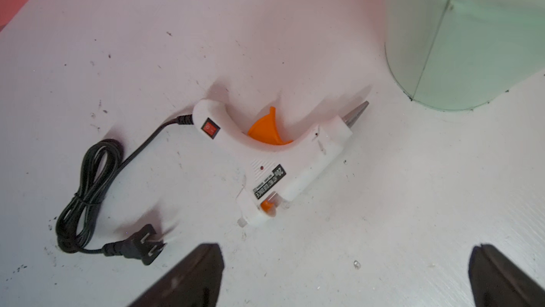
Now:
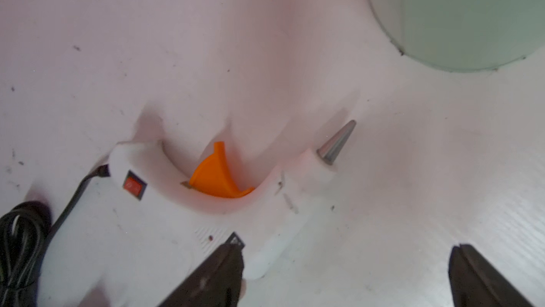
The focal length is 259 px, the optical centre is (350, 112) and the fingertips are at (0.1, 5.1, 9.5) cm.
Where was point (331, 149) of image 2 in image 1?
[351, 118]
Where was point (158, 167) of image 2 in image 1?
[226, 120]
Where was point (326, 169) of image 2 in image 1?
[347, 128]
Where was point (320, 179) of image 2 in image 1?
[343, 134]
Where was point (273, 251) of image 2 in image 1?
[304, 180]
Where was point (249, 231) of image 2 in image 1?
[290, 164]
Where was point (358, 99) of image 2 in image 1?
[370, 91]
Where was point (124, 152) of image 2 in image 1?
[206, 105]
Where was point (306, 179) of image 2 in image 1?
[334, 132]
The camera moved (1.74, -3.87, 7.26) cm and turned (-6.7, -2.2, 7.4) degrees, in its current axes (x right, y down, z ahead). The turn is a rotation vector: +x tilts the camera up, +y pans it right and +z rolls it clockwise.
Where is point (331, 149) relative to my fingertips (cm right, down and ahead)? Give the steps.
Match in image 1: (351, 118)
Lens distortion: small
Corrected for the turn = (351, 118) rotated by (6.7, 2.2, -7.4) degrees = (360, 87)
Parallax in y = 87 − 149 = -62 px
Pixels from centre = 87 − 112 = -25 px
Depth = (focal length × move down − pixels from centre × move ahead) / parallax = (259 × (-3.87) − (-25) × 7.26) / (-62) = (-1002.33 − (-181.5)) / (-62) = -820.83 / (-62) = 13.2 cm
Right of the camera = (x − centre x) × depth / focal length = (331 − 350) × 13.2 / 259 = -1.0 cm
Down from the camera = (y − centre y) × depth / focal length = (149 − 112) × 13.2 / 259 = 1.9 cm
Offset = (right, down, depth) − fingertips = (-1.0, 1.9, 13.2) − (0.1, 5.1, 9.5) = (-1.1, -3.2, 3.7) cm
Is that point where the fingertips would close? no
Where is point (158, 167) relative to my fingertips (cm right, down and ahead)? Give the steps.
Match in image 1: (226, 120)
Lens distortion: small
Corrected for the turn = (226, 120) rotated by (6.7, 2.2, -7.4) degrees = (238, 105)
Parallax in x = 238 − 158 = 80 px
Pixels from centre = 238 − 350 = -112 px
Depth = (focal length × move right − pixels from centre × move ahead) / parallax = (259 × 1.74 − (-112) × 7.26) / 80 = (450.66 − (-813.12)) / 80 = 1263.78 / 80 = 15.8 cm
Right of the camera ≈ -11.7 cm
Down from the camera ≈ 3.1 cm
Offset = (right, down, depth) − fingertips = (-11.7, 3.1, 15.8) − (0.1, 5.1, 9.5) = (-11.8, -2.0, 6.3) cm
Is that point where the fingertips would close? no
